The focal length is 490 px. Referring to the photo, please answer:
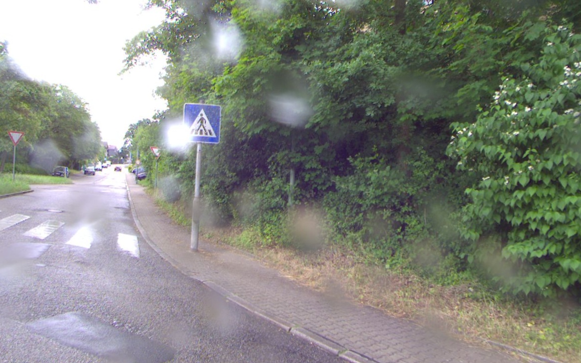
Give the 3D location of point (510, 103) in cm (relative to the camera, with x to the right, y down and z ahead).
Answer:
(268, -91, 630)

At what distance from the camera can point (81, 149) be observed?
240 feet

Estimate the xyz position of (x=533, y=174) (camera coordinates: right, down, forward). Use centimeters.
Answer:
(285, -7, 607)

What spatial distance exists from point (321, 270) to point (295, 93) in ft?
11.0

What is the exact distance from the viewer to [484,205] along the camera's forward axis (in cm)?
683

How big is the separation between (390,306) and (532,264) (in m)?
1.89

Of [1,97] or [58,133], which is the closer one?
[1,97]

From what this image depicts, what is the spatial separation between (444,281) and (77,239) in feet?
26.0

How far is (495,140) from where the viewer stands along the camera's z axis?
6.46 m

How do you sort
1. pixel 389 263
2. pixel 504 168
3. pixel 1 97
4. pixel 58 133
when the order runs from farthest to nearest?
pixel 58 133 → pixel 1 97 → pixel 389 263 → pixel 504 168

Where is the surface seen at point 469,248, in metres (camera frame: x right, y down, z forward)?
(2.60, 0.95, 7.39)

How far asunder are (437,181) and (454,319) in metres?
2.65

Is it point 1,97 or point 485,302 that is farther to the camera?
point 1,97

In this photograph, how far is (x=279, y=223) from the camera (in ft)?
36.1

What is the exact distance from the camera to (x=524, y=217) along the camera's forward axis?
6298 millimetres

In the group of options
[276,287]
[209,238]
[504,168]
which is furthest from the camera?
[209,238]

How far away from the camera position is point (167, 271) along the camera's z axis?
8511mm

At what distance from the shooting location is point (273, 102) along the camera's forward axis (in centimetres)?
994

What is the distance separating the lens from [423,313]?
267 inches

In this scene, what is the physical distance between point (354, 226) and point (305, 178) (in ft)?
5.91

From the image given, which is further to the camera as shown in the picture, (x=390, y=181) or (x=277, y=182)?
(x=277, y=182)

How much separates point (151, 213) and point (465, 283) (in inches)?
578

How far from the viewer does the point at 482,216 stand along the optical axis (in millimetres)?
6617
